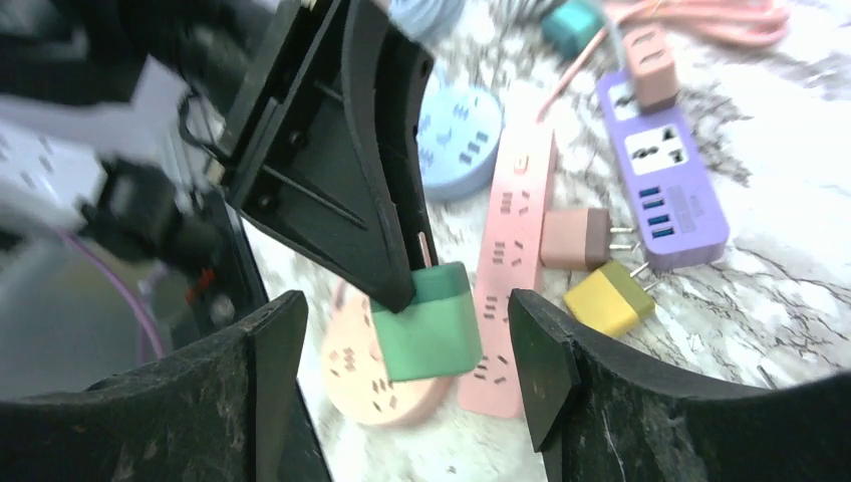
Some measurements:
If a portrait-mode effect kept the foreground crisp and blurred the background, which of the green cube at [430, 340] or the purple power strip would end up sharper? The green cube
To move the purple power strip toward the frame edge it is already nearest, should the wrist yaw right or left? Left
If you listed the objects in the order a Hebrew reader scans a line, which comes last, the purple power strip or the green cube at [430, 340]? The green cube
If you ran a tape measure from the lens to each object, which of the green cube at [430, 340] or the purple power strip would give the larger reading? The purple power strip
